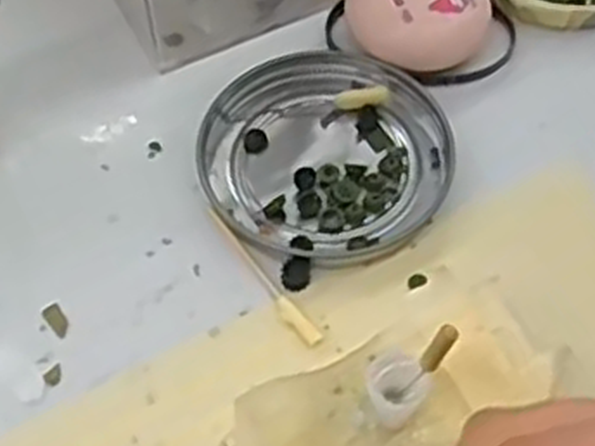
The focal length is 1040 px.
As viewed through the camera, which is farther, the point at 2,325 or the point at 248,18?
the point at 248,18

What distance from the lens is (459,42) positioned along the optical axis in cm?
34.1

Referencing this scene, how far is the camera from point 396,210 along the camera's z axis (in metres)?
0.323

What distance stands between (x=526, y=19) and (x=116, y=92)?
14.5 cm

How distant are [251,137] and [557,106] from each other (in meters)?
0.103

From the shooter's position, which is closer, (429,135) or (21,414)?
(21,414)

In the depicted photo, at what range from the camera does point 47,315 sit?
0.307 meters

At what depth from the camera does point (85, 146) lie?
34.0cm

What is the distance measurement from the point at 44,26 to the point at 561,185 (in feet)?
0.622

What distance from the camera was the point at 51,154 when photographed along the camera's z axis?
339 millimetres

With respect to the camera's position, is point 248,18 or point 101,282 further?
point 248,18

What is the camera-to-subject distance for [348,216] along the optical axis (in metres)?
0.321

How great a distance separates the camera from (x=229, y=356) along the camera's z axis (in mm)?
299

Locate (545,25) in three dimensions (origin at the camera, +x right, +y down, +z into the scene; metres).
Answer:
(0.088, -0.070, 0.362)

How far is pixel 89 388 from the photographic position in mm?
295

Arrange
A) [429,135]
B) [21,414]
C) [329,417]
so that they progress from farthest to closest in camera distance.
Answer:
[429,135]
[21,414]
[329,417]

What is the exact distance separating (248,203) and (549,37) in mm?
126

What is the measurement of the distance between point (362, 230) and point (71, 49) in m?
0.127

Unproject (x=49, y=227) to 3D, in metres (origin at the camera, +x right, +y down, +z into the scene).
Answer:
(-0.077, 0.001, 0.324)

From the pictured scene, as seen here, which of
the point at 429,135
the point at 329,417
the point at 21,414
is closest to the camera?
the point at 329,417

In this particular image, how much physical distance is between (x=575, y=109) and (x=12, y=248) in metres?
0.187

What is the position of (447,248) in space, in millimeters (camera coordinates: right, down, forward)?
(46, 7, 315)

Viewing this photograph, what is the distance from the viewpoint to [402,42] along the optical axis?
0.340m
